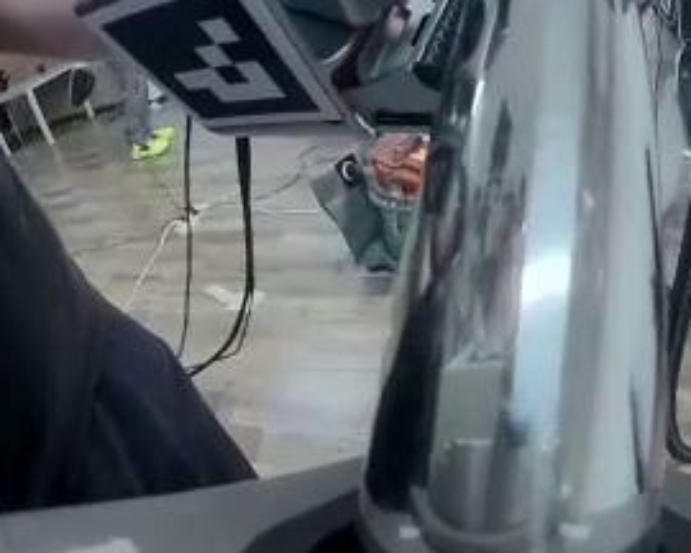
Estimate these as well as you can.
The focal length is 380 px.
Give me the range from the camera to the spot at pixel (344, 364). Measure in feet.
Around 3.9ft.
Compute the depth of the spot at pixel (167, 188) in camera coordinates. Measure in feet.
Around 7.9ft.
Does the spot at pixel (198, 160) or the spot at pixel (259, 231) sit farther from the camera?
The spot at pixel (198, 160).
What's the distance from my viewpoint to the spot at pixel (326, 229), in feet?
Around 5.7ft.
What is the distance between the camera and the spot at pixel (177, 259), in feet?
Around 6.0ft.
